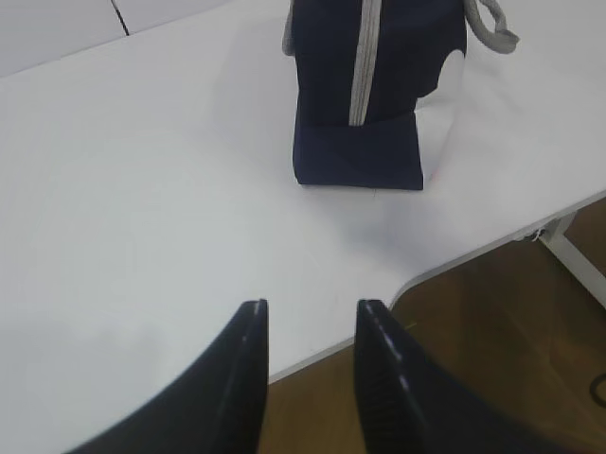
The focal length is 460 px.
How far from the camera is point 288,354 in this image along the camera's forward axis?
0.390m

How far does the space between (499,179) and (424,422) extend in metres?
0.467

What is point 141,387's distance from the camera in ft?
1.260

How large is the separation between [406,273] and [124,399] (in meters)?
0.262

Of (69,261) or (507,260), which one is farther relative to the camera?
(507,260)

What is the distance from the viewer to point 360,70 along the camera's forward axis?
0.386 meters

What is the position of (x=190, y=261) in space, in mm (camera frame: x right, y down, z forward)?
(-110, 49, 458)

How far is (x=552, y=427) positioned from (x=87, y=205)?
3.230 feet

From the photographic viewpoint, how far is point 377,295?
16.41 inches

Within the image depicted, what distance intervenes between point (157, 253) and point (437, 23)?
0.334 metres

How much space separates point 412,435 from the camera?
0.066 meters

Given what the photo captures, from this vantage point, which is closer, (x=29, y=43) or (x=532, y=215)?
(x=532, y=215)

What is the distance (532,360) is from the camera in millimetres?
1047

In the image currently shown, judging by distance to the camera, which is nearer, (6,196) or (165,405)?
(165,405)

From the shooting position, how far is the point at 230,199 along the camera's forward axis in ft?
1.654

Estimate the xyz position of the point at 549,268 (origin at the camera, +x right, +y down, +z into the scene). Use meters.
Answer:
(0.621, 0.143, 1.183)

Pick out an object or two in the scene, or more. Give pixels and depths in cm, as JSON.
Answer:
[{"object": "worktop", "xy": [143, 188], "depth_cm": 52.5}, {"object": "bag", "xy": [365, 85], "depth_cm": 39.8}]

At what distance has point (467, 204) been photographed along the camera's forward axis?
0.472m
